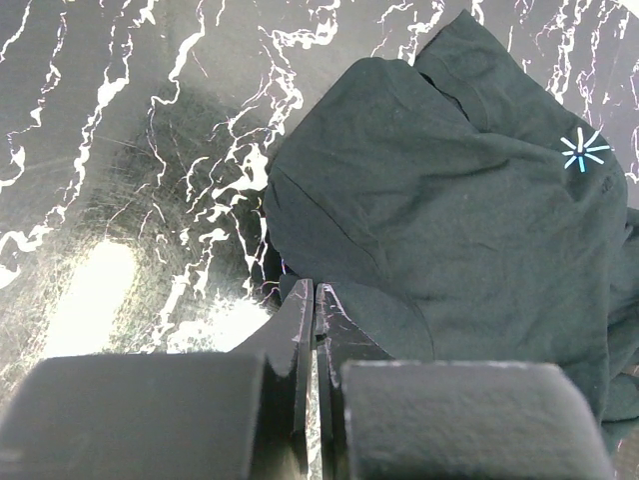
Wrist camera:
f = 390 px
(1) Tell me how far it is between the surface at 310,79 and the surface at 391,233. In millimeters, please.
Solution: 159 mm
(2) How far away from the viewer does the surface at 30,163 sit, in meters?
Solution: 0.278 m
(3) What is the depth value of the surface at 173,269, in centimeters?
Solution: 30.8 cm
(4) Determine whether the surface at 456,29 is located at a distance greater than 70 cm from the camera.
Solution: no
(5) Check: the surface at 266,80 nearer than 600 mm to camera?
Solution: yes
